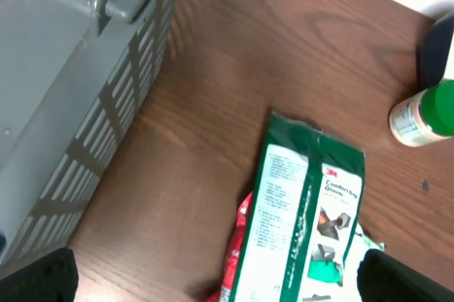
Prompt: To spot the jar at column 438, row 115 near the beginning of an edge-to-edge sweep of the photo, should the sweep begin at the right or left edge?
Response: right

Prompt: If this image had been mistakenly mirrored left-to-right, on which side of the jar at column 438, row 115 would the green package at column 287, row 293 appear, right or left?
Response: right

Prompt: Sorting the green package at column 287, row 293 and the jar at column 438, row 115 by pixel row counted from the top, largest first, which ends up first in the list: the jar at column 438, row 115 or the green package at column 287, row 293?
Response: the green package

